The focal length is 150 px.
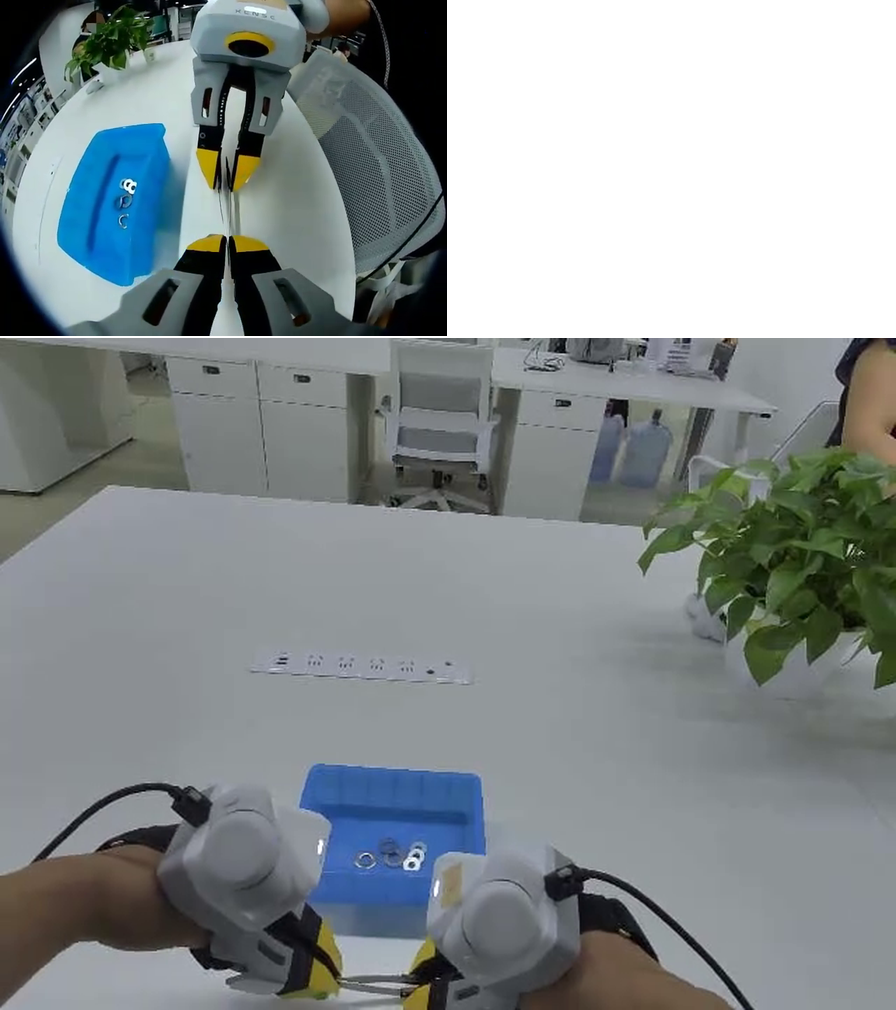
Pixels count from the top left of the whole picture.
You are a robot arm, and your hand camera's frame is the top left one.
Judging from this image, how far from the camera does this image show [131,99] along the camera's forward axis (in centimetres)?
29.6

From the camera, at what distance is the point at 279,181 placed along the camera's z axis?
176 millimetres

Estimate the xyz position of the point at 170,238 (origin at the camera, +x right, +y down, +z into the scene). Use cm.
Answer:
(-5.8, 7.2, 13.2)

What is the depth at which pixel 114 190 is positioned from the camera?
6.06 inches

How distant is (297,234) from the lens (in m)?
0.138

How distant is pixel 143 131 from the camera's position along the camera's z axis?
15.2 cm

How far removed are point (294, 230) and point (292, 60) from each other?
0.518 ft

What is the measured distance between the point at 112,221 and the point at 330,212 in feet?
0.902

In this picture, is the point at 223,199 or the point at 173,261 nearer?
the point at 173,261

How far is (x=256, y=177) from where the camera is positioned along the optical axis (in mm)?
178

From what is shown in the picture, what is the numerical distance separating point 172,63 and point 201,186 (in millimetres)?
566

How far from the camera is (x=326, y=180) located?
178mm

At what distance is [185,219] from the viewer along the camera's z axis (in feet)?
0.476

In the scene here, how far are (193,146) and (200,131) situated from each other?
0.254 ft

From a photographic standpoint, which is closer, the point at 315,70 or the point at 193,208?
the point at 193,208

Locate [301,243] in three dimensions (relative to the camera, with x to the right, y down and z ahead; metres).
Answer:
(0.082, 0.081, 0.132)

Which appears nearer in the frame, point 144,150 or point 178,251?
point 178,251
